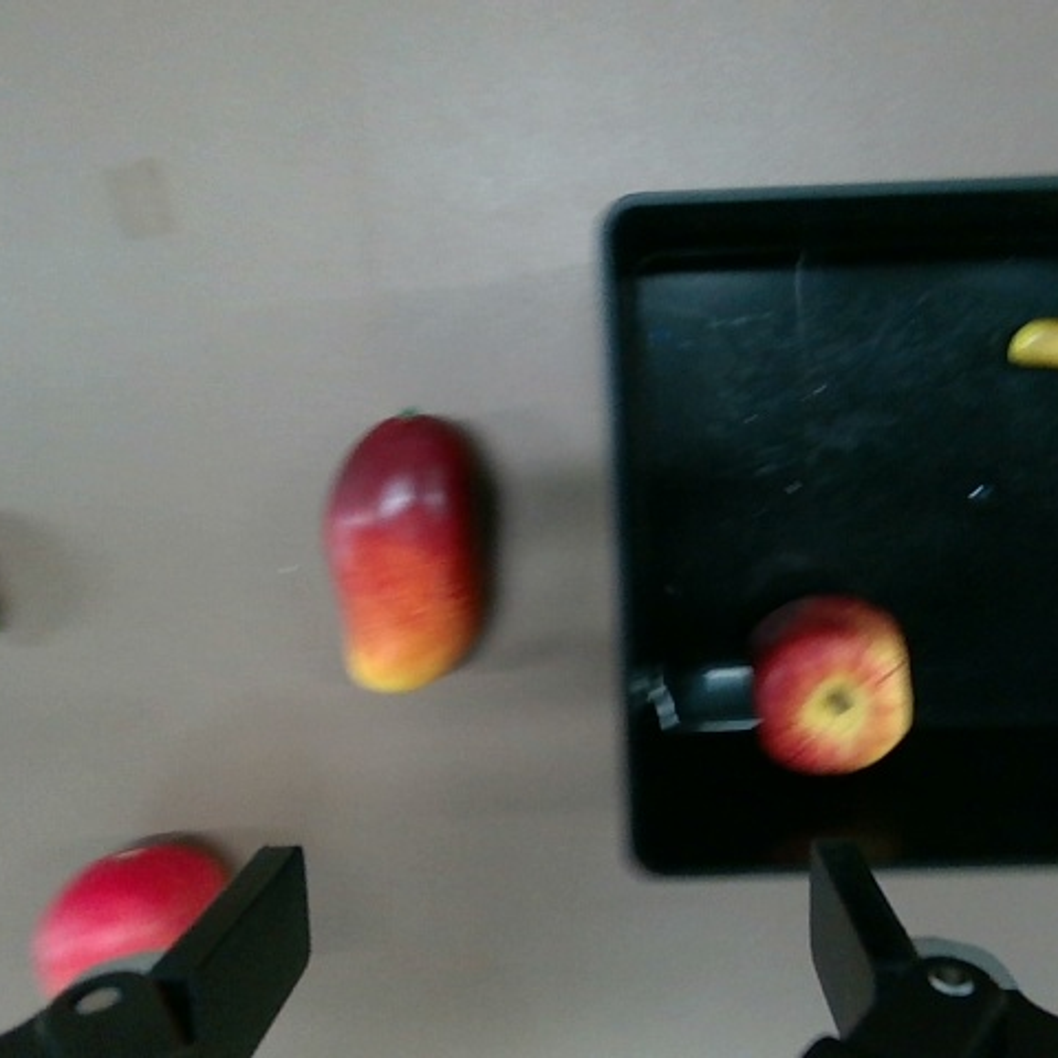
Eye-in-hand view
Query: How wide should I open the fingers to get around the red-and-yellow mango @ (408, 554) in meters? Reply in plain English.
Result: Side to side, the width of the red-and-yellow mango @ (408, 554) is about 0.062 m.
Query: How much length does the red-and-yellow mango @ (408, 554) have in meters? Reply in plain English.
Result: Along its longest axis, the red-and-yellow mango @ (408, 554) measures 0.112 m.
Query: distance from the red pomegranate @ (122, 911) to the red-and-yellow mango @ (408, 554) in meters? Reply in plain English.
Result: As the crow flies, the red pomegranate @ (122, 911) to the red-and-yellow mango @ (408, 554) is 0.221 m.
